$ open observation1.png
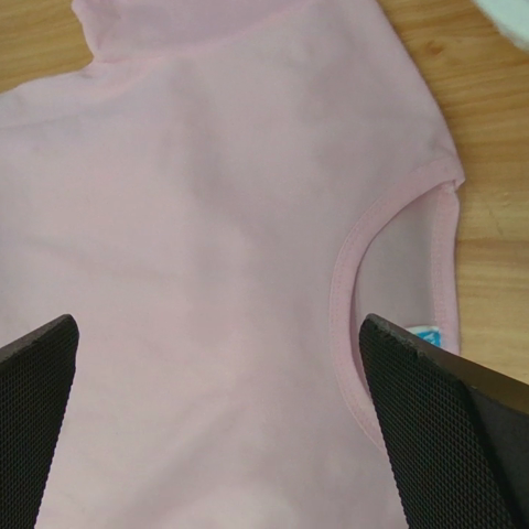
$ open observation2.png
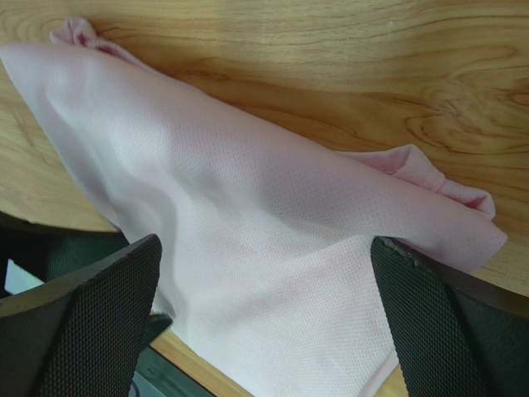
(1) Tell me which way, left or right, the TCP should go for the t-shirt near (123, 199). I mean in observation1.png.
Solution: left
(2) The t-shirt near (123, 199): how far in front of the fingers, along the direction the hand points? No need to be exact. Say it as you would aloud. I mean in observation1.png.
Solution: eighteen centimetres
